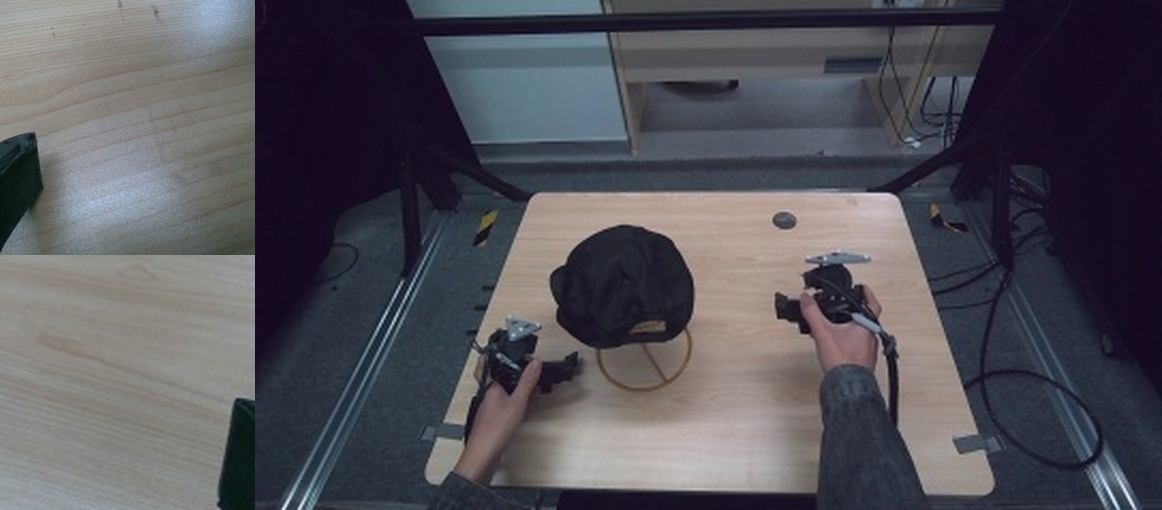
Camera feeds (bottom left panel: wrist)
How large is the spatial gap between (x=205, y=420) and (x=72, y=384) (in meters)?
0.063

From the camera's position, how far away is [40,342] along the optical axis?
23.5 cm

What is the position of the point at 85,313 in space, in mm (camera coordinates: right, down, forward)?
(-23, -37, 249)

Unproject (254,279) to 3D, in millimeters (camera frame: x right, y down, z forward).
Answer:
(66, -57, 281)

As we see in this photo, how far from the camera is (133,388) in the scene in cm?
23.2

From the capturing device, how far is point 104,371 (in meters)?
0.234

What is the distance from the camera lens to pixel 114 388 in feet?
0.754

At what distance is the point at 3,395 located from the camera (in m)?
0.217

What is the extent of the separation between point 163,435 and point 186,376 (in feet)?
0.114

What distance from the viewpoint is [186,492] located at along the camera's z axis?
0.212 m

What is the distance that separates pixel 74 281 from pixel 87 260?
18 mm

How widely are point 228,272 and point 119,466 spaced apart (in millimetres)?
134

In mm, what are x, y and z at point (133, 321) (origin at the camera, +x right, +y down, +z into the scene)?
(2, -32, 252)

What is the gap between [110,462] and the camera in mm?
211

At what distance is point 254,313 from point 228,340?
0.024 m

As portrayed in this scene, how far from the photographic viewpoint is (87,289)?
25.8 centimetres

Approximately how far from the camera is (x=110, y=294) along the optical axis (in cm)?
25.9

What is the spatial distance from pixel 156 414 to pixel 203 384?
0.029 meters
